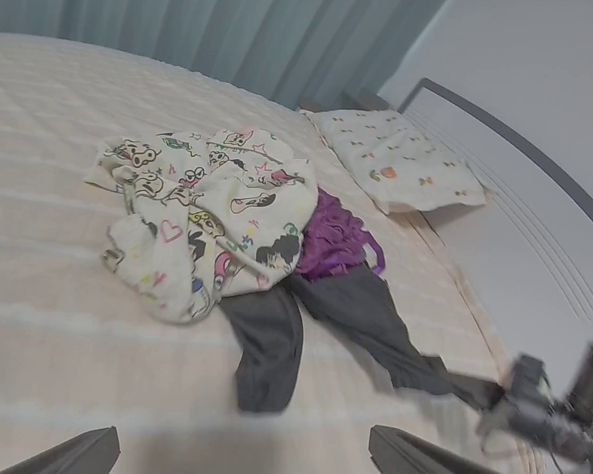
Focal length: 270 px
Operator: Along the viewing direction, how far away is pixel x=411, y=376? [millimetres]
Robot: Depth: 287 mm.
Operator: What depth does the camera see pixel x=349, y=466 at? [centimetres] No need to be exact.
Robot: About 22 cm from the camera.
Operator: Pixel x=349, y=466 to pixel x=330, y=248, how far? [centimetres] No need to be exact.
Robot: Roughly 24 cm.
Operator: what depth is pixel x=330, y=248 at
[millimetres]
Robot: About 331 mm.
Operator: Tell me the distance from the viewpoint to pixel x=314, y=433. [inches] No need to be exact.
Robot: Pixel x=314, y=433 sits about 9 in away.
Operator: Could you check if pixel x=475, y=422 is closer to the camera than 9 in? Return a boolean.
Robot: false
